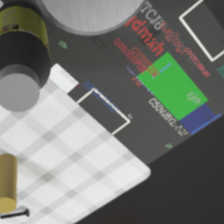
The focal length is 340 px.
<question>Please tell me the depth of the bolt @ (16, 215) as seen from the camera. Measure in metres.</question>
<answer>The camera is 0.449 metres from the bolt @ (16, 215).</answer>
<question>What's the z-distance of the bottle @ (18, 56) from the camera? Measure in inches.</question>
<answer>I'd say 9.0 inches.</answer>
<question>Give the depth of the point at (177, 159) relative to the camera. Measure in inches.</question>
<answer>Approximately 65.2 inches.</answer>
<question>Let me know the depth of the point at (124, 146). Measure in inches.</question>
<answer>About 16.8 inches.</answer>
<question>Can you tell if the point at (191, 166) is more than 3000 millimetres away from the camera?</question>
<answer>no</answer>
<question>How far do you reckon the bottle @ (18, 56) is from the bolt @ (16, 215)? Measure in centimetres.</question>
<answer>About 29.3 centimetres.</answer>
